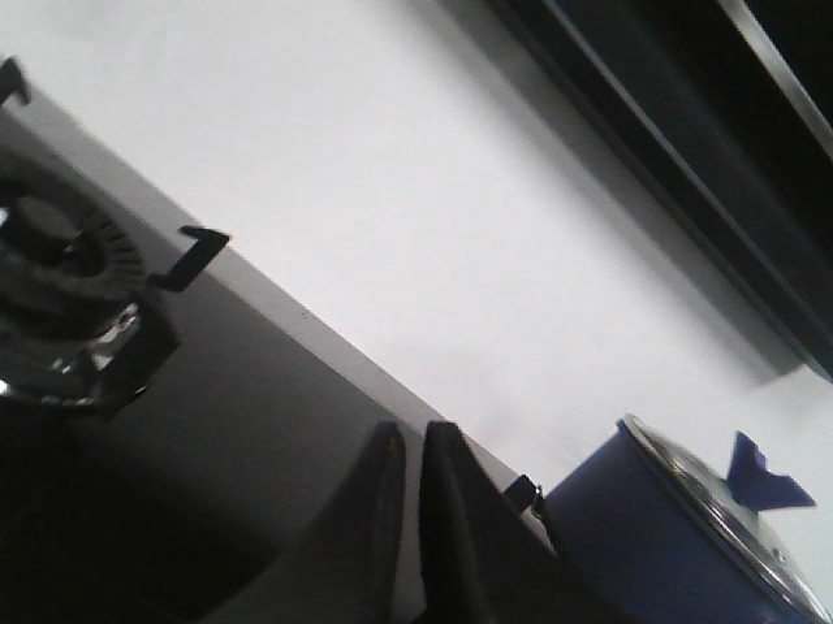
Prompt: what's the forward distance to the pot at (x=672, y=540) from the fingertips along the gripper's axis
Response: Roughly 19 centimetres.

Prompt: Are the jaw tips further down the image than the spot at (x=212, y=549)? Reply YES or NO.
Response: NO.

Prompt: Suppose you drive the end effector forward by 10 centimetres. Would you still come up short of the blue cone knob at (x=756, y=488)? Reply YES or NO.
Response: YES.

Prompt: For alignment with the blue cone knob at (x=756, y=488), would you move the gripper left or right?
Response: Right.

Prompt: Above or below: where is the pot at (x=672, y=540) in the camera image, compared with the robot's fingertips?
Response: Below.

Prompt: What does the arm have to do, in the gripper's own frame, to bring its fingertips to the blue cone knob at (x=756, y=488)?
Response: Right by 22 centimetres, then down by 19 centimetres, then forward by 24 centimetres.

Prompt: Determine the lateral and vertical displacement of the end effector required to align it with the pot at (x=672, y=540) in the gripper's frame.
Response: Right by 14 centimetres, then down by 19 centimetres.

